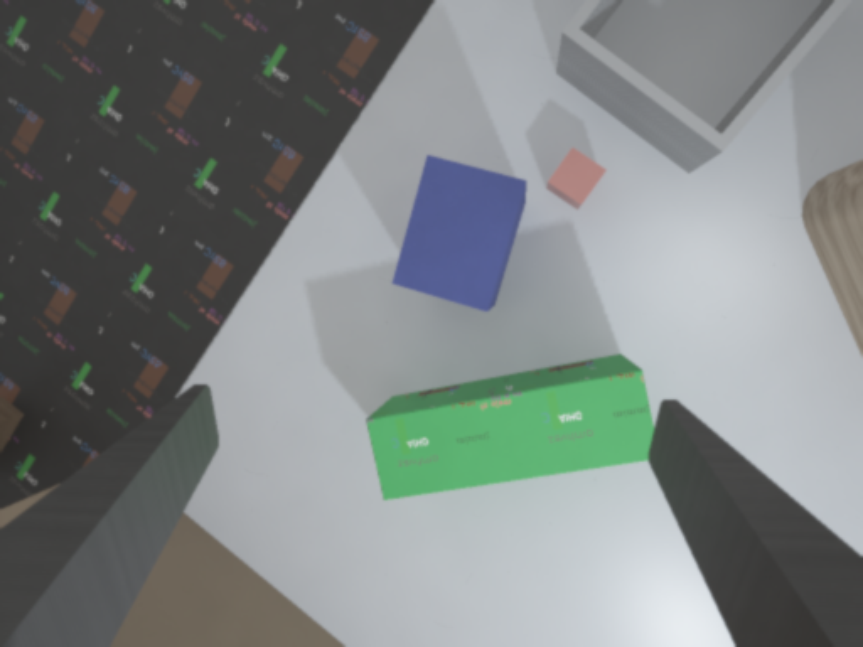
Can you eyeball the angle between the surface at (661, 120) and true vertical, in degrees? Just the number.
0
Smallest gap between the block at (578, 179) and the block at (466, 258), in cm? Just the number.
1.4
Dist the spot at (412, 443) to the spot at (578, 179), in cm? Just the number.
17.4
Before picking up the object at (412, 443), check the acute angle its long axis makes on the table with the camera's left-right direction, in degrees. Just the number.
12
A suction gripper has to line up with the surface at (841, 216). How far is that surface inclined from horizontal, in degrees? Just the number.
90
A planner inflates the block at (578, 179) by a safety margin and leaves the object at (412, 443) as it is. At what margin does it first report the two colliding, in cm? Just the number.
9.1
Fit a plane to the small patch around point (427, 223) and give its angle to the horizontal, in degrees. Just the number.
0
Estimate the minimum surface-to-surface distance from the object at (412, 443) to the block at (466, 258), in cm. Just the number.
4.4
